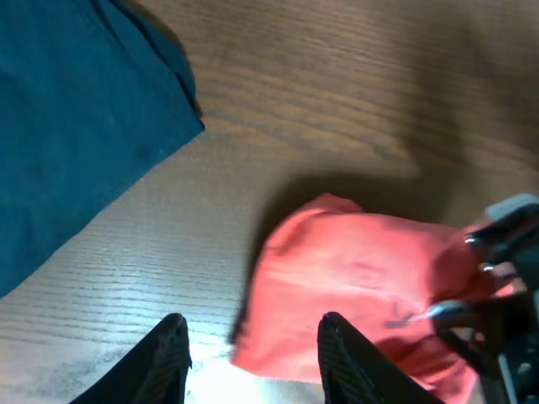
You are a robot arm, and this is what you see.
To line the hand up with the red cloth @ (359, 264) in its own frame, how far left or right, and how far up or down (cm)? right by 8.1 cm / down by 9.3 cm
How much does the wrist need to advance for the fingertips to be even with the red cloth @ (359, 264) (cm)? approx. 15.9 cm
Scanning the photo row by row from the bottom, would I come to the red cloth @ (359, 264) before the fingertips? no
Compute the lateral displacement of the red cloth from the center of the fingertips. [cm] right by 8.1 cm
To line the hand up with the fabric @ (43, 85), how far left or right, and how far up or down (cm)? left by 12.6 cm / up by 4.0 cm
